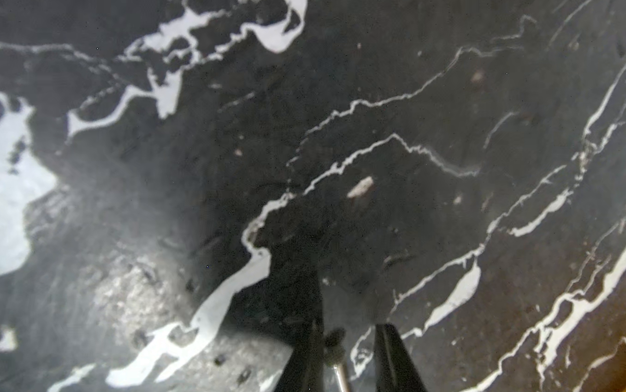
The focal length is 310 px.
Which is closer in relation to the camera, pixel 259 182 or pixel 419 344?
pixel 259 182

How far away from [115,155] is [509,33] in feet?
0.343

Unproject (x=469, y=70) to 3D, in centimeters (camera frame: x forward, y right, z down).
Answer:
(7.9, 4.4, -3.3)

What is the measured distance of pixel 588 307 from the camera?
119 mm

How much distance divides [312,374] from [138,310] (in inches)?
1.85

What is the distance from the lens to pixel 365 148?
83 mm

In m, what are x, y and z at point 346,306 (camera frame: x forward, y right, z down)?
(0.097, 0.011, 0.031)

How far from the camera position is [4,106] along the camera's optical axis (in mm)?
69

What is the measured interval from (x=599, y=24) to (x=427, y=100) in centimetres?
6.2

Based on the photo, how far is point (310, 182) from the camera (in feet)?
0.274

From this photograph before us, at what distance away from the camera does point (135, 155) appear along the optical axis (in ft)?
0.245

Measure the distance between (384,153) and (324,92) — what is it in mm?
23

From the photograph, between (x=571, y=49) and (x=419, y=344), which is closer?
(x=571, y=49)

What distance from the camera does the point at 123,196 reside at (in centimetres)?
7.7

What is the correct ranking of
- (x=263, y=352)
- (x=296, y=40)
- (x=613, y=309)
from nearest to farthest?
(x=296, y=40), (x=263, y=352), (x=613, y=309)

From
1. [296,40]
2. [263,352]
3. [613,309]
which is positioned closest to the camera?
[296,40]

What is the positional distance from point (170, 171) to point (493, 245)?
0.099m

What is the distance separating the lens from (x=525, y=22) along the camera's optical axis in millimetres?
78

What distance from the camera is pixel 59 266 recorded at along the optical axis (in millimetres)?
81

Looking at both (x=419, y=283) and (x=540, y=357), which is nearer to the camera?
(x=419, y=283)

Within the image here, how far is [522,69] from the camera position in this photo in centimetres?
8.2

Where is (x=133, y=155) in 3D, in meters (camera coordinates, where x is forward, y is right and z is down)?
(0.075, -0.039, -0.009)

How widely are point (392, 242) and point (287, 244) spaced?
3.2 cm
